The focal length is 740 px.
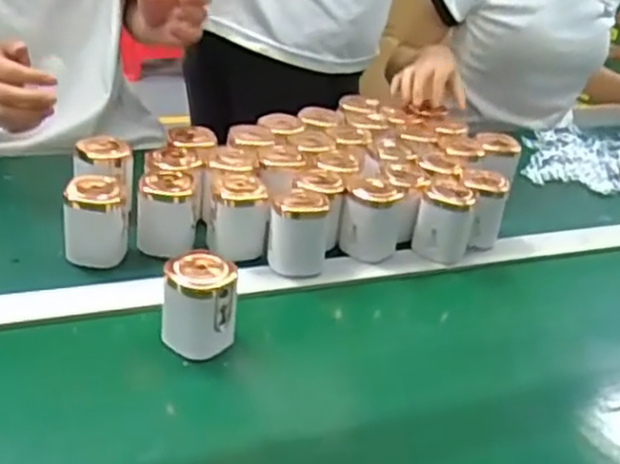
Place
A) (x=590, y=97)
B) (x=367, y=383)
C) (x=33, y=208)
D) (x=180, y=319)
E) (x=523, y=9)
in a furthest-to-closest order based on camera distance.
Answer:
(x=590, y=97), (x=523, y=9), (x=367, y=383), (x=33, y=208), (x=180, y=319)

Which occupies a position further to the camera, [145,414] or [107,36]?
[107,36]

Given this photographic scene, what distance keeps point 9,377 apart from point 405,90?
61.6cm

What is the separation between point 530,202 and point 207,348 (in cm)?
52.9

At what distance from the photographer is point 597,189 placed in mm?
986

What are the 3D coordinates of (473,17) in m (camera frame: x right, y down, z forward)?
(0.255, -0.335, 1.155)

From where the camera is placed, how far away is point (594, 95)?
127.9cm

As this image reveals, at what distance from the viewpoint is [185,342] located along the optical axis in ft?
1.979

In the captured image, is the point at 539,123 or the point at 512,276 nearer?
the point at 512,276

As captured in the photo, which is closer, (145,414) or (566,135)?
(145,414)

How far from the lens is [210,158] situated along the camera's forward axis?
78.9cm

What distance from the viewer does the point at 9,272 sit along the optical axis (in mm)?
906

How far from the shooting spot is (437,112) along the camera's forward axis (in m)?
0.958

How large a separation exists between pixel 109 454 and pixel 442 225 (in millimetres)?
505

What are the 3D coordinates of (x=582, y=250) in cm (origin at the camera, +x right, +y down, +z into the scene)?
(32.8, 2.2, 89.6)

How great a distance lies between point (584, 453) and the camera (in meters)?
0.882

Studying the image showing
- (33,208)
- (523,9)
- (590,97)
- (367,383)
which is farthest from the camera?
(590,97)

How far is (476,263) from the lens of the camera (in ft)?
2.660

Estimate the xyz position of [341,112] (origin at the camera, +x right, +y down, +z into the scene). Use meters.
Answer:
(0.040, -0.152, 0.938)

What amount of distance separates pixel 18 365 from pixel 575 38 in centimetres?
93.2

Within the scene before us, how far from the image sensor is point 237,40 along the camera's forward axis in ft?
3.462

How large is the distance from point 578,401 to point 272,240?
45.5 cm

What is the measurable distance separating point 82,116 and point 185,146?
32.4 centimetres
